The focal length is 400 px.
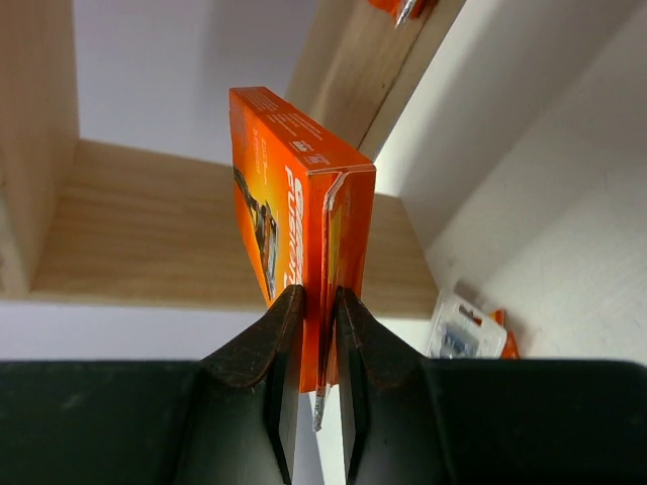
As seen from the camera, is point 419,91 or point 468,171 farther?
point 419,91

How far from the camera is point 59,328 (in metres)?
0.75

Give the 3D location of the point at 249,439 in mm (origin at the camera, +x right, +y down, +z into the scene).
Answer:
(-10, 27, 55)

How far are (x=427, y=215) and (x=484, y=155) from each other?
0.11 metres

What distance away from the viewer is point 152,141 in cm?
57.0

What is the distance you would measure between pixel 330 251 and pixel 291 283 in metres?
0.04

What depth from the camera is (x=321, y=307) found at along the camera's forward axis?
13.6 centimetres

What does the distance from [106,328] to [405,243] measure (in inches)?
24.49

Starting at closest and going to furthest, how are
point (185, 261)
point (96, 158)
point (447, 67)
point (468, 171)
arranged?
point (185, 261)
point (96, 158)
point (468, 171)
point (447, 67)

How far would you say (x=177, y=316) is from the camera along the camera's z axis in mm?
861

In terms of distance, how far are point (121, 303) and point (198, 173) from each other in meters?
0.18

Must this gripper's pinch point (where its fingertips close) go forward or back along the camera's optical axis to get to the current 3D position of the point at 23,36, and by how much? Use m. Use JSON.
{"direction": "forward", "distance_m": 0.089}

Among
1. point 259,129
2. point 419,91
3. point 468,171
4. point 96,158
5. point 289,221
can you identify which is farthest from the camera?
point 419,91

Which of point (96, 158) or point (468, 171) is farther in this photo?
point (468, 171)

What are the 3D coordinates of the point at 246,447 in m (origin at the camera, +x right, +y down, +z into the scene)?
(-0.011, 0.029, 0.056)

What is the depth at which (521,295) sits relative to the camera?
372mm

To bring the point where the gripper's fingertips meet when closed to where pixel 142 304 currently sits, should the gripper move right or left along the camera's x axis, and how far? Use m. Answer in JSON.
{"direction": "left", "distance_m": 0.151}

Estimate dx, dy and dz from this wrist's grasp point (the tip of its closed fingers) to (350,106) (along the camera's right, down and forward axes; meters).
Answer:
(0.022, -0.109, 0.117)

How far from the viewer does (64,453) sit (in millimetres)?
29

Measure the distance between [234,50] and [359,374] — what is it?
0.52 metres

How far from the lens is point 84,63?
47.5 centimetres

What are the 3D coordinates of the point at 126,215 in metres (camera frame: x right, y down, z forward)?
(-0.186, -0.024, 0.378)

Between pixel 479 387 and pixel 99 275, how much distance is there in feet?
1.18

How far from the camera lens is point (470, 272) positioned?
0.44 m

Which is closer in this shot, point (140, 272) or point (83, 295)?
point (83, 295)

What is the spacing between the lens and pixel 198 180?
44.5 cm

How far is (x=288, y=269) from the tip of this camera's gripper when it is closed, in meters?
0.02
